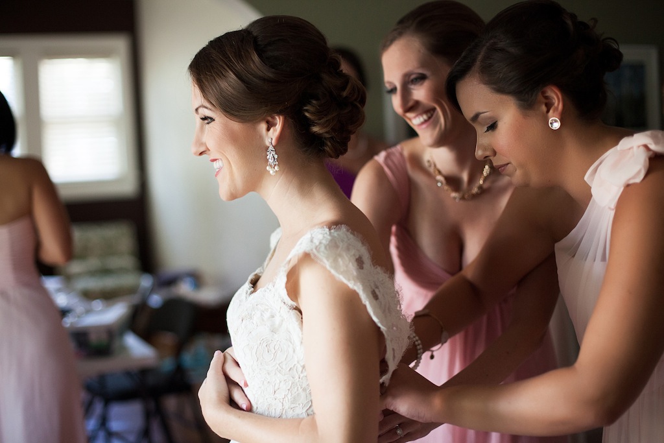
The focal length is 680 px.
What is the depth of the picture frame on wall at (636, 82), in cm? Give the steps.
Opposite edges: (633, 45), (633, 129)
Physical size ≈ 27.5 cm
Apparent size = 129 − 45 = 84 px
Depth = focal length × physical size ÷ apparent size = 680 × 27.5 ÷ 84 = 222.6 cm
